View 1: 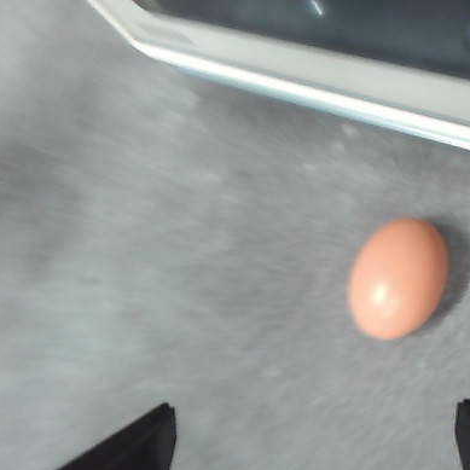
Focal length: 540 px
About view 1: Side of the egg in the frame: right.
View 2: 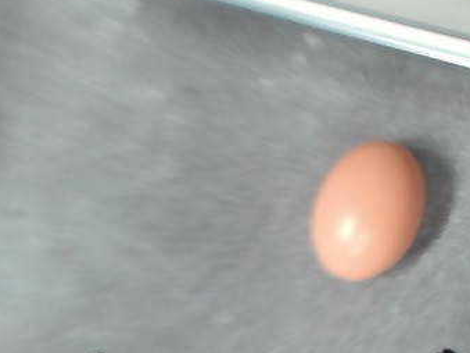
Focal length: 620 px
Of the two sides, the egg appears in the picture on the right.
